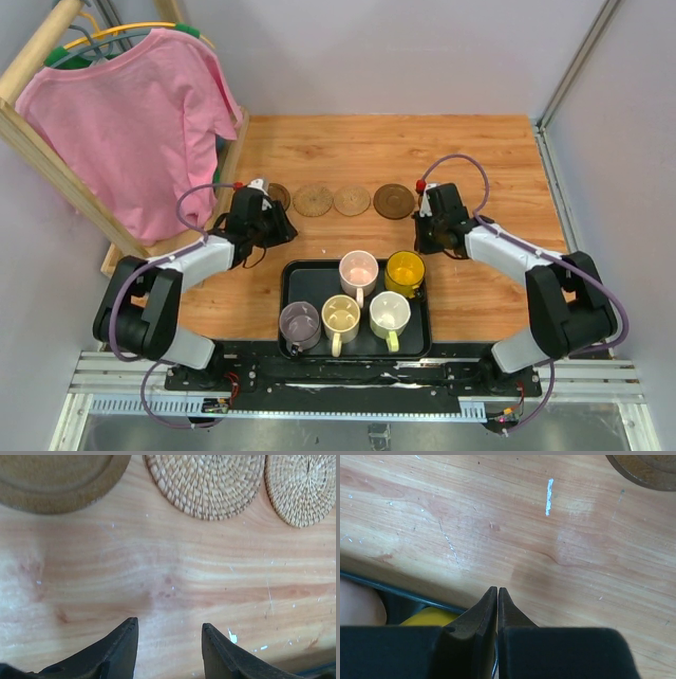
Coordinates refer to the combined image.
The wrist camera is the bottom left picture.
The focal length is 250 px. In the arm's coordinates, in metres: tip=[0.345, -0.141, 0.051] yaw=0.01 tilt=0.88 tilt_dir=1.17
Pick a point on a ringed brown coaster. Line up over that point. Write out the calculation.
Ringed brown coaster: at (45, 468)
Going straight down, the gripper lands at: (146, 614)
Gap right in the picture ~ -0.066 m
Gap up in the picture ~ 0.089 m
Picture right, in the arm's axes = (cos(yaw), sin(yaw)) = (cos(0.01), sin(0.01)) = (1.000, 0.010)
Picture up, in the arm's axes = (-sin(yaw), cos(yaw)) = (-0.010, 1.000)
Move = gap right * picture right + gap up * picture up = -0.066 * (1.000, 0.010) + 0.089 * (-0.010, 1.000) = (-0.067, 0.088) m
Target = tip + move = (0.345, -0.141) + (-0.067, 0.088) = (0.278, -0.053) m
Length of the move = sqrt((-0.067)**2 + 0.088**2) = 0.111 m
Already lined up (within 0.02 m)? 0.111 >= 0.02, so no
